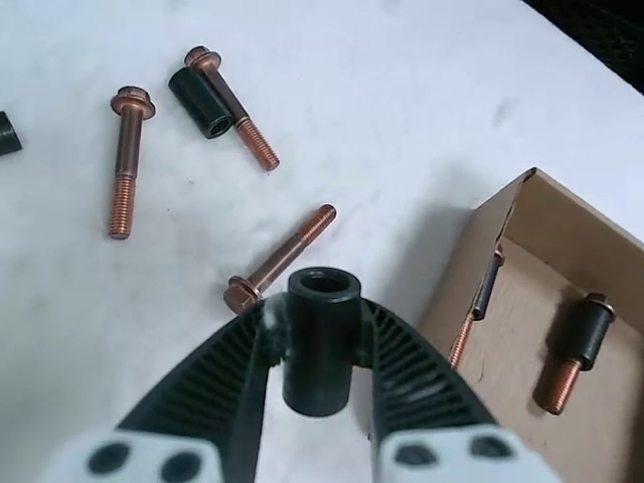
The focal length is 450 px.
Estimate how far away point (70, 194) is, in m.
0.210
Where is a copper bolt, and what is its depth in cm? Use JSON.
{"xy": [280, 258], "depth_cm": 21.9}
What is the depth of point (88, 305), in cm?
19.3
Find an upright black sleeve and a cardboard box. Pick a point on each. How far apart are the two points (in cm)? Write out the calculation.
Upright black sleeve: pixel (322, 336), depth ≈ 11.5 cm
Cardboard box: pixel (523, 217), depth ≈ 25.2 cm
Difference across the image ≈ 11.5 cm
Depth difference = 25.2 − 11.5 = 13.7 cm
Distance = √(difference across the image² + depth difference²) = √(11.5² + 13.7²) = 17.9 cm
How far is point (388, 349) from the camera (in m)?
0.106
